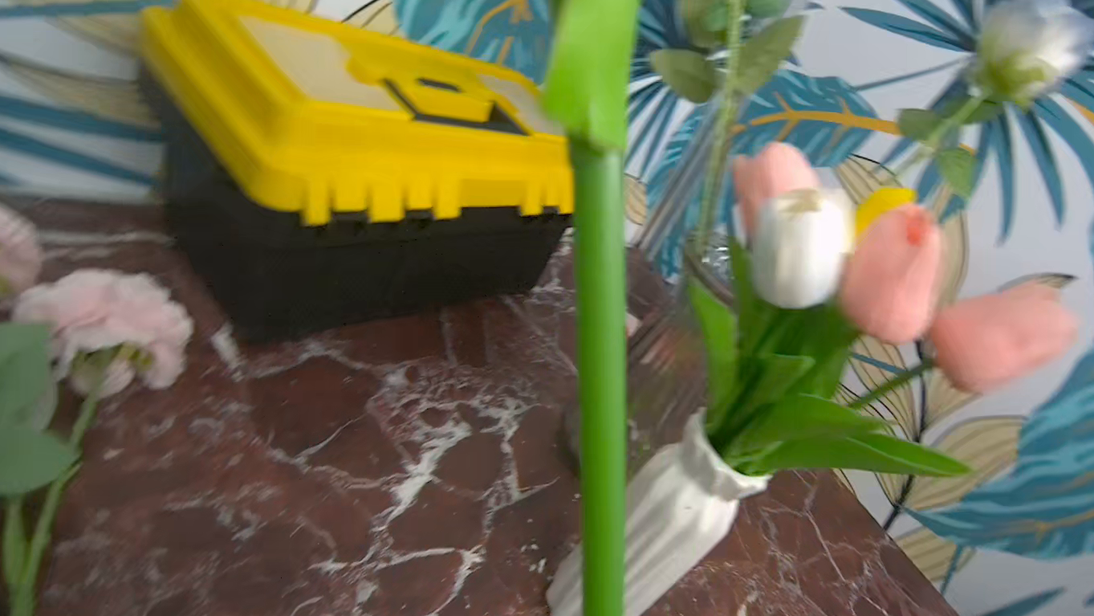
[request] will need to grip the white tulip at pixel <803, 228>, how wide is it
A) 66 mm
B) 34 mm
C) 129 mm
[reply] B
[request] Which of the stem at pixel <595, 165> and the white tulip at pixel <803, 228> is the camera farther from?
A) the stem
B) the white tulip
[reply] B
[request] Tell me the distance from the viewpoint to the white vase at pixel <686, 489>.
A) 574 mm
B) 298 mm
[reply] B
